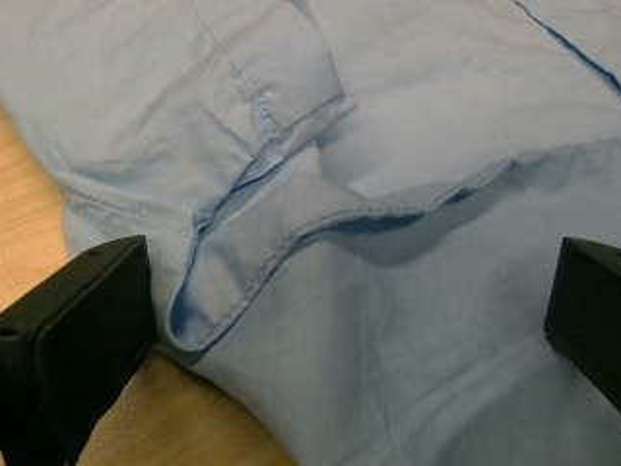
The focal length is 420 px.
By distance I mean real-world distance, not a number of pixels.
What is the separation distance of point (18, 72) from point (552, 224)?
159 millimetres

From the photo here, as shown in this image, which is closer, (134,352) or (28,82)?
(134,352)

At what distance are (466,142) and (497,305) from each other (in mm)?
54

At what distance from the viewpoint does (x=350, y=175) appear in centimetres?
12.2

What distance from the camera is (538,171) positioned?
12.2cm

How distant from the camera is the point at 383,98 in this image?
137 mm

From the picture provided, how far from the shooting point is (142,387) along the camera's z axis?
90 millimetres

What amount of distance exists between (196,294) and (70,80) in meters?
0.078

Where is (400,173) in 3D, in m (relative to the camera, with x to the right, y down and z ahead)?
(0.026, -0.017, 0.123)

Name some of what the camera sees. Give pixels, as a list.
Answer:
- folded sleeve cuff [292,117]

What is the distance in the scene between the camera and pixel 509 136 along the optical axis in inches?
5.18

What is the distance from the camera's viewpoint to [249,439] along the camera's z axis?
8.5cm

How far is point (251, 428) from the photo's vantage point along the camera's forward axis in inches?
3.40

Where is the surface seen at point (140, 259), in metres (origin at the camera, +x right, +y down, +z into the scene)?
(-0.035, 0.005, 0.087)

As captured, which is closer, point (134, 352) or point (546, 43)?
point (134, 352)

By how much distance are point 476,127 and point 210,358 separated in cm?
10.5

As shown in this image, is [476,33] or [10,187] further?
[476,33]

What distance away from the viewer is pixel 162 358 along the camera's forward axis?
92 millimetres
